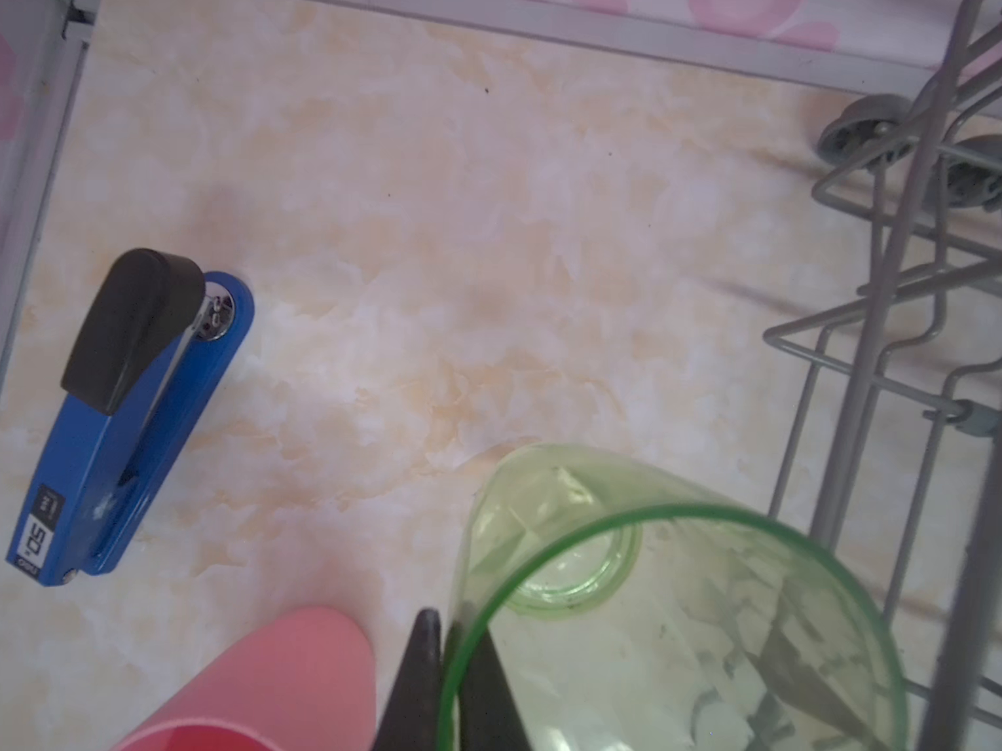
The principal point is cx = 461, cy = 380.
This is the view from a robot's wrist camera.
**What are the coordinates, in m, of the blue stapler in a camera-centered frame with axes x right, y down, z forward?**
-0.114, -0.026, 0.180

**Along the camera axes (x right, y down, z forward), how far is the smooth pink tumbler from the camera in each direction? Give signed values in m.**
-0.050, 0.089, 0.127

